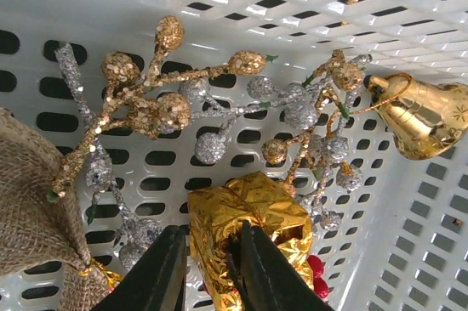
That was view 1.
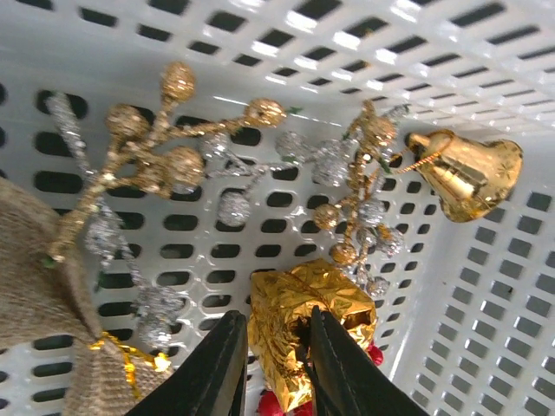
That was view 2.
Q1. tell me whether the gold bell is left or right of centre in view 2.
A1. right

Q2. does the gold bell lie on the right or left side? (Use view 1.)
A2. right

